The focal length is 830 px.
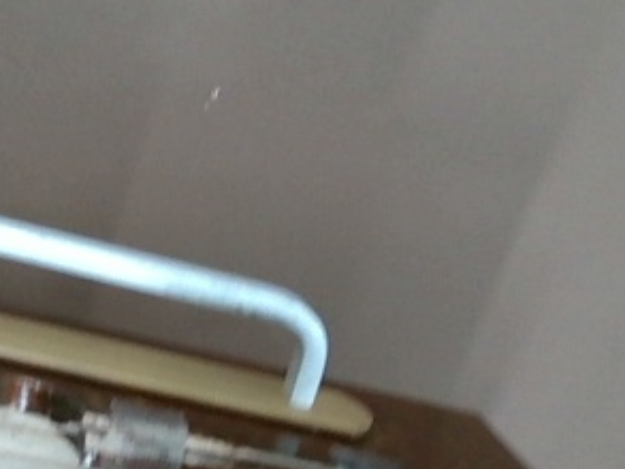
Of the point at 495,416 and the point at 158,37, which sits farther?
the point at 495,416

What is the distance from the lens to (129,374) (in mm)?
222

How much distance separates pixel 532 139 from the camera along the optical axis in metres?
0.396

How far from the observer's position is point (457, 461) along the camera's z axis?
24.6 centimetres

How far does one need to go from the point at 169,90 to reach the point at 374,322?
14.6cm

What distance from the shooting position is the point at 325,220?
0.385 metres

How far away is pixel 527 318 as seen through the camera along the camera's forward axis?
0.420m

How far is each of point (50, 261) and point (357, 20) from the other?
0.198 m

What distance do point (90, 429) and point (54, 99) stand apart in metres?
0.190

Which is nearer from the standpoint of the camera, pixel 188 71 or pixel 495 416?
pixel 188 71

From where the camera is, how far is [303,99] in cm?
36.9

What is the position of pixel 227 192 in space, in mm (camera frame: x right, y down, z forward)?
(-39, -18, 372)

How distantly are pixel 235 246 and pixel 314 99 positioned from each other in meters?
0.074

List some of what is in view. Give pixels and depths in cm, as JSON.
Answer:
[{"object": "handle", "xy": [30, 254], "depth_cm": 21.6}]

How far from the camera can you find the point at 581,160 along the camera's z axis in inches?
15.89

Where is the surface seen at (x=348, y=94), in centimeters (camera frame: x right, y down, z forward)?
(1.5, -6.0, 37.3)

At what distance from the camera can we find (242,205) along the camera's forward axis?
37.5 cm

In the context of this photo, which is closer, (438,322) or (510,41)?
(510,41)
